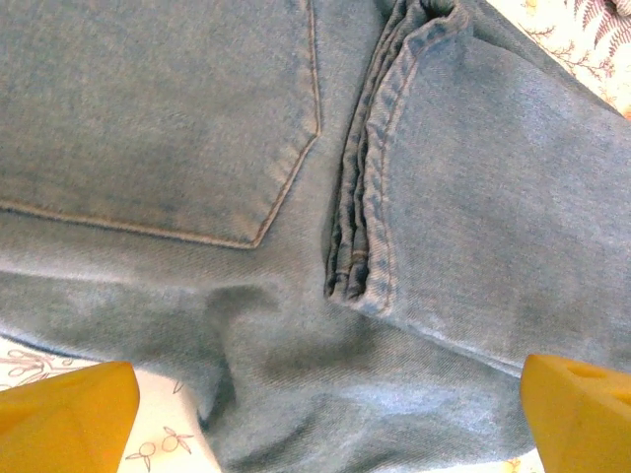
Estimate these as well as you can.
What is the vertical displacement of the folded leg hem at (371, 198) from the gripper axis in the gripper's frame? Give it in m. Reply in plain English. Looks like 0.012m up.
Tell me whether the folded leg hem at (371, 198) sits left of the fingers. no
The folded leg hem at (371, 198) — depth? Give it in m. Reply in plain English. 0.174m from the camera.
